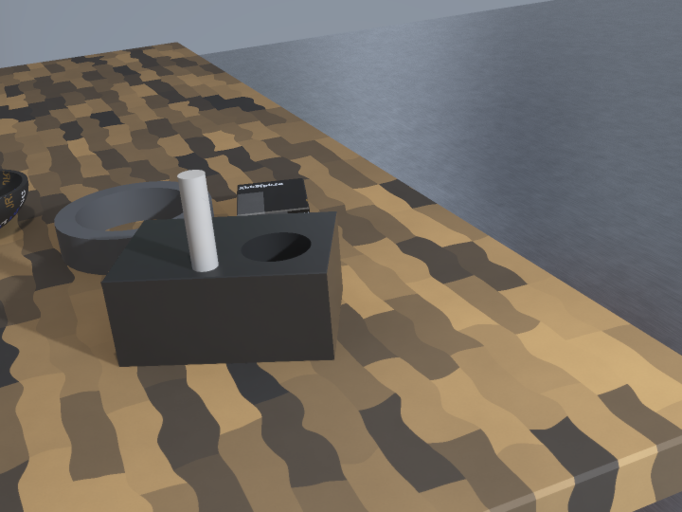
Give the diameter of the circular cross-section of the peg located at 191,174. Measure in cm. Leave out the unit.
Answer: 1.3
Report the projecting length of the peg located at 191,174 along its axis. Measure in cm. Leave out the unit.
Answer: 4.7
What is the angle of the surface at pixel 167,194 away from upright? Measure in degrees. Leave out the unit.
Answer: 0
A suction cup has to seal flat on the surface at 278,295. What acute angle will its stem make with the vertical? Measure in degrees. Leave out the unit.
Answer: 90
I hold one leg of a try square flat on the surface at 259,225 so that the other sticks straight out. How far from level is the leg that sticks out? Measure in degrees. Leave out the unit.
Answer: 90
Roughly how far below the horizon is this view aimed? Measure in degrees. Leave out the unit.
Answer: 25
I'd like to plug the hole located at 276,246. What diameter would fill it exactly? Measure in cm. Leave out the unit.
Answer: 3.6
